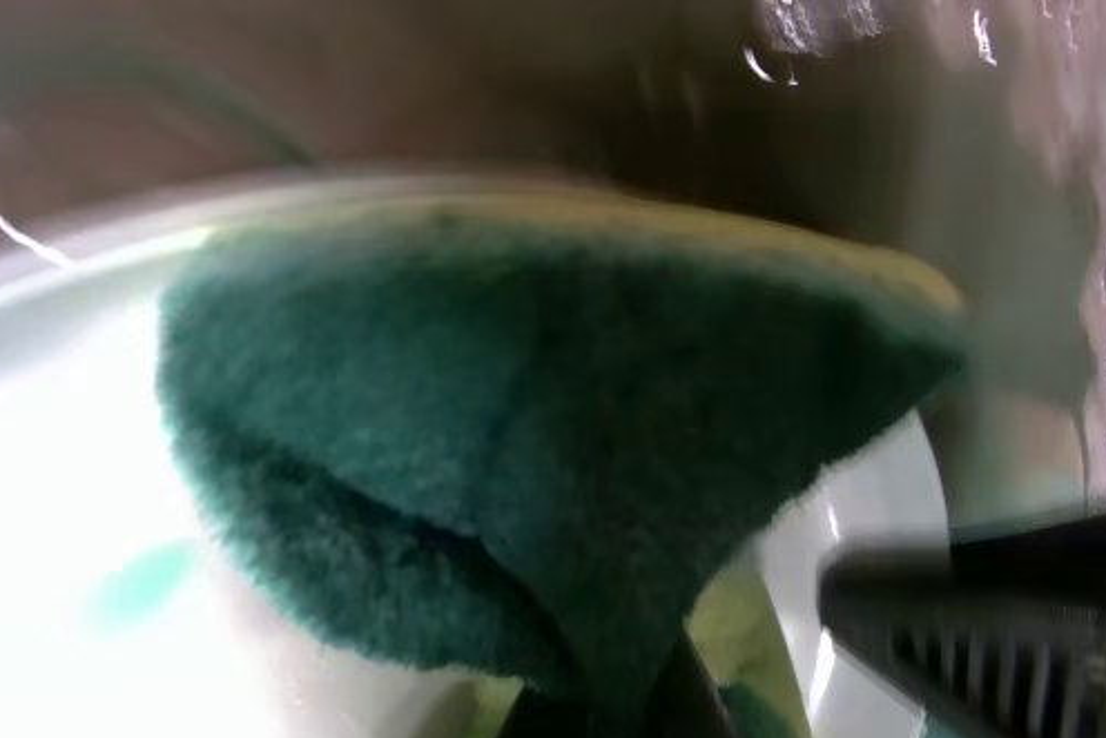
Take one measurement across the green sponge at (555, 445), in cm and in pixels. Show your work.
Physical size ≈ 7.6 cm
Edges: (163, 352), (783, 499)
Size in pixels = √((783 - 163)² + (499 - 352)²) = 637 px
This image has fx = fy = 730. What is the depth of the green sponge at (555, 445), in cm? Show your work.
Distance = focal length × physical size / size in pixels = 730 × 7.6 / 637 = 8.7 cm
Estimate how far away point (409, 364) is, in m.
0.084
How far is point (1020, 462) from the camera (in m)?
0.172
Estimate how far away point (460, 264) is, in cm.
8.5
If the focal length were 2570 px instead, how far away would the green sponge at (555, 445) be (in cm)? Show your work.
Distance = focal length × physical size / size in pixels = 2570 × 7.6 / 637 = 30.7 cm
